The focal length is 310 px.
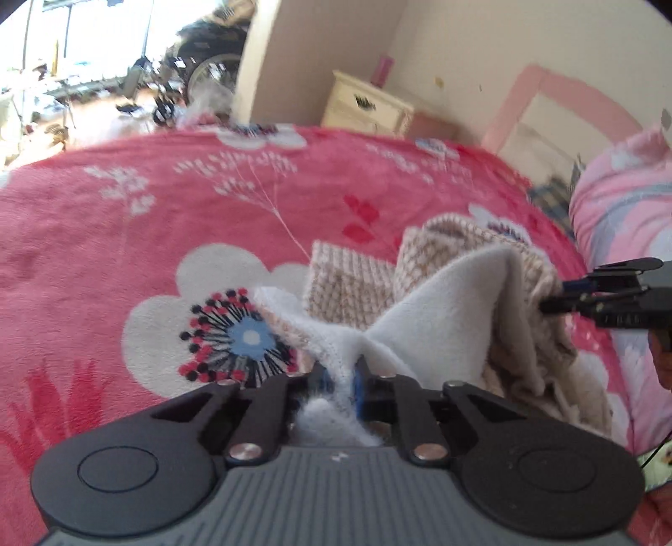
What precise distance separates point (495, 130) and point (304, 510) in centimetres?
149.9

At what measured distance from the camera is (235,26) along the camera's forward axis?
49.02 inches

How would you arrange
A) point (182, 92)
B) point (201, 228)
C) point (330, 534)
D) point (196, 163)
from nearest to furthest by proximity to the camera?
point (330, 534) < point (201, 228) < point (196, 163) < point (182, 92)

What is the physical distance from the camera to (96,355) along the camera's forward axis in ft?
0.671

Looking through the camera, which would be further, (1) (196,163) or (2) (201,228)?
(1) (196,163)

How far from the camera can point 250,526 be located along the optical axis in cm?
3.9

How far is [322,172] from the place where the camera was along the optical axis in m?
0.549

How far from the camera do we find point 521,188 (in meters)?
0.982

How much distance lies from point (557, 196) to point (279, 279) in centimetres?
106.6

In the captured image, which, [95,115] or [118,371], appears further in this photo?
[95,115]

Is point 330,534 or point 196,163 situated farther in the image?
point 196,163

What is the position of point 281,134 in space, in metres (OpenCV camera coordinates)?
(-0.124, -0.330, 0.616)

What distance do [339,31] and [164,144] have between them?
141.2 centimetres

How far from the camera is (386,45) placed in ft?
4.775

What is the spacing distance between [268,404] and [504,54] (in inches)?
66.06

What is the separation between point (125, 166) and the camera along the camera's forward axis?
38.1 centimetres

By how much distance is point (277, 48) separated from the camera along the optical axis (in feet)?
3.930

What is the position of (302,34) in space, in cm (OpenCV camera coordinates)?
(-18.3, -127.6, 119.6)

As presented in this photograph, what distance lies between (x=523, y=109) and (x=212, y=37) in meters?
1.692

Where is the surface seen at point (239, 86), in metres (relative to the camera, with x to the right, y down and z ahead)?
(-0.554, -1.117, 1.426)

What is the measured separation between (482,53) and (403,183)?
1195 millimetres

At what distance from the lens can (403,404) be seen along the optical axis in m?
0.081

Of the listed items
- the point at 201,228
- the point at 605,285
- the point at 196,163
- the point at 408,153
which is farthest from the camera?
the point at 408,153
